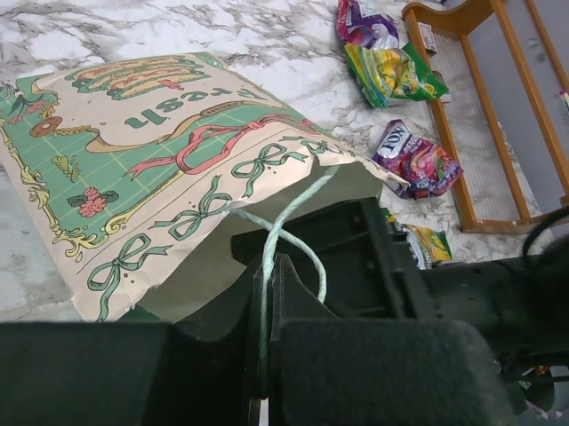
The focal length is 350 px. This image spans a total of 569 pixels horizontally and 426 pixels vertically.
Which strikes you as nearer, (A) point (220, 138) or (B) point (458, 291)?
(A) point (220, 138)

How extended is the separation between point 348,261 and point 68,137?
15.8 centimetres

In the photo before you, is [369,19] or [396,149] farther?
[369,19]

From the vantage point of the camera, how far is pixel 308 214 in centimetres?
18.9

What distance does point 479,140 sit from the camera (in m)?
0.705

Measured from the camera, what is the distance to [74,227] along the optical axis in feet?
0.464

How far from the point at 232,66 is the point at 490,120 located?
1.843ft

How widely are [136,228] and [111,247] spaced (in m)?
0.011

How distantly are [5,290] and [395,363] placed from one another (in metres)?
0.367

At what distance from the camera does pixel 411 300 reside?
0.152 meters

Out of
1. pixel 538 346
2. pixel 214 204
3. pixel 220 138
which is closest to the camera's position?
pixel 214 204

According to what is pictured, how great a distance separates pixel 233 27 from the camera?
1.689 ft

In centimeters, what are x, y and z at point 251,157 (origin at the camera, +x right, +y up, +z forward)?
(-1.4, 2.4, 13.8)

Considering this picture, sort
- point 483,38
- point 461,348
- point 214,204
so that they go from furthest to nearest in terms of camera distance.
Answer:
point 483,38
point 214,204
point 461,348

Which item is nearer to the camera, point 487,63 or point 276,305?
point 276,305

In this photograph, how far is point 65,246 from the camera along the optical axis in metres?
0.139

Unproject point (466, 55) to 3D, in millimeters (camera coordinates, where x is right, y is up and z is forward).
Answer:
(405, 369, 783)

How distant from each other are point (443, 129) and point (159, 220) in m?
0.623

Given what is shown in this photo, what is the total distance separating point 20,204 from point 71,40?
0.206m

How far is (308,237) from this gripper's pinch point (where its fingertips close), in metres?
0.043

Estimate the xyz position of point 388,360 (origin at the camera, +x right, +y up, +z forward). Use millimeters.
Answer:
(9, -13, 31)

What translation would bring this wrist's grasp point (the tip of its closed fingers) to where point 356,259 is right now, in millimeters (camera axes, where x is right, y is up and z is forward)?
(41, -2, 24)

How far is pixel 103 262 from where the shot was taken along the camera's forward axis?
127 mm

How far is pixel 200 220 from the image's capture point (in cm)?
12.6

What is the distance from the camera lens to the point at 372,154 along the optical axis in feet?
1.820

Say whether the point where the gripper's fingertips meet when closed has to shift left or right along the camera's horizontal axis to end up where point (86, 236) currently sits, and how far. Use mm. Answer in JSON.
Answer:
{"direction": "left", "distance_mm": 72}

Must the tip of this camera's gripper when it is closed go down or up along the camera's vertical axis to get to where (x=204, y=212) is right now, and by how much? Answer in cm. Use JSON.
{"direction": "up", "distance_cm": 2.0}
